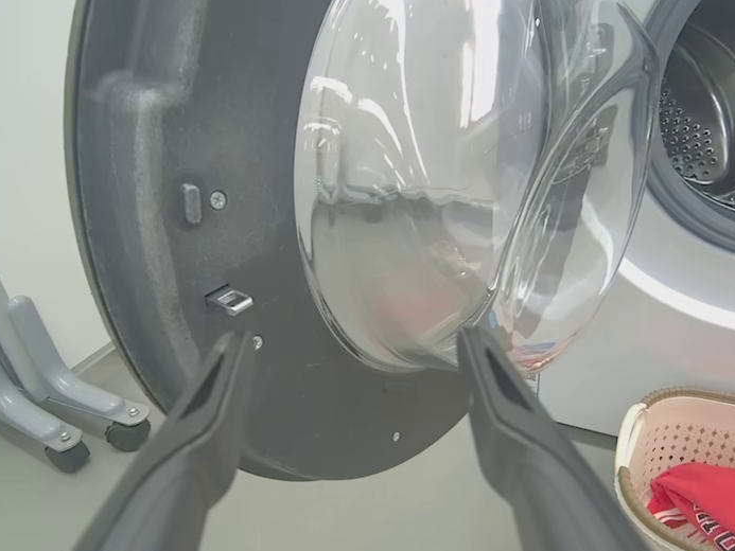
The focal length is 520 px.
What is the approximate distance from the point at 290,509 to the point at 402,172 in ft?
1.707

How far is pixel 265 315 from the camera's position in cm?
24.5

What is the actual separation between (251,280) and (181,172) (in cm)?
6.0

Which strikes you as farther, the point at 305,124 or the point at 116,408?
the point at 116,408

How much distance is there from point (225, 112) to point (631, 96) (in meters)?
0.253

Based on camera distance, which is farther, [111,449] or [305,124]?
[111,449]

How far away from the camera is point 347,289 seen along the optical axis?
27.4 centimetres

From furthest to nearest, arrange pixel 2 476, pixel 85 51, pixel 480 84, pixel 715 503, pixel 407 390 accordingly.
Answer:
pixel 2 476, pixel 715 503, pixel 407 390, pixel 480 84, pixel 85 51

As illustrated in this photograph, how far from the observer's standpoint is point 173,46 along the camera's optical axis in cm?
18.0

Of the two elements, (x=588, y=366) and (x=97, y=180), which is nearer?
(x=97, y=180)

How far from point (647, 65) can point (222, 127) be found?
27.3 centimetres

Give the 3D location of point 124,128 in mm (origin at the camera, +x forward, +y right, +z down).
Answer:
(180, -86, -52)

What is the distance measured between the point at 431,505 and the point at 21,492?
531mm

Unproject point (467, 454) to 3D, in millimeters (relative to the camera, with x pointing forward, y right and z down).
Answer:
(683, 128, 230)

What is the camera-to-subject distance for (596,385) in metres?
0.647

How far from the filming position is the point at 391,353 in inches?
12.22

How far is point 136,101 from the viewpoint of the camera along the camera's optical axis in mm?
178

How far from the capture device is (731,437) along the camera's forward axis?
0.570 m

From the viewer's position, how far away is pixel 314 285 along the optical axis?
26.5cm

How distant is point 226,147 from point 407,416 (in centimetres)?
23.6

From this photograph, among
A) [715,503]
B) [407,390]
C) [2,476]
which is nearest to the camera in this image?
[407,390]

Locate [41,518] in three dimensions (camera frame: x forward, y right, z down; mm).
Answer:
(639, -406, 306)

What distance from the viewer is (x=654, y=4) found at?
1.440 feet
